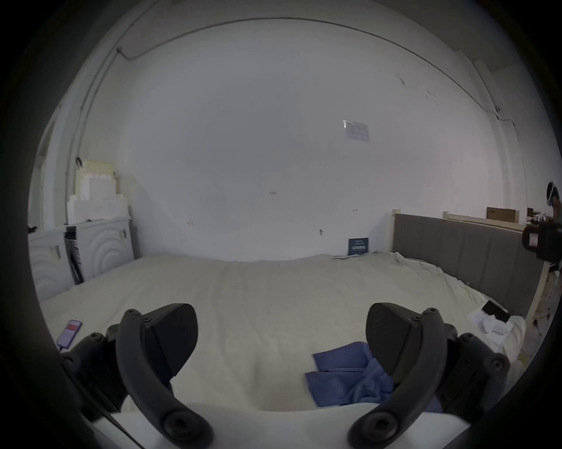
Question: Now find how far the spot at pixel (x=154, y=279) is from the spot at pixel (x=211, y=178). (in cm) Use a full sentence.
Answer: Going straight from the spot at pixel (x=211, y=178) to the spot at pixel (x=154, y=279) covers 78.4 cm.

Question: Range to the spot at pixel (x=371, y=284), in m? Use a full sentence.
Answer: The distance between the lens and the spot at pixel (x=371, y=284) is 0.666 m.

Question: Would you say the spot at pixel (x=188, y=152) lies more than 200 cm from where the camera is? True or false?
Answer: False

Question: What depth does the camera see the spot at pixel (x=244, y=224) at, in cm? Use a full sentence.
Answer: Looking through the camera, the spot at pixel (x=244, y=224) is about 116.5 cm away.

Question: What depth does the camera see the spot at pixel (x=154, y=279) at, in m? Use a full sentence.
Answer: From the lens, the spot at pixel (x=154, y=279) is about 0.695 m away.

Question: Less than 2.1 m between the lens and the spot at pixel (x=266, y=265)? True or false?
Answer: True

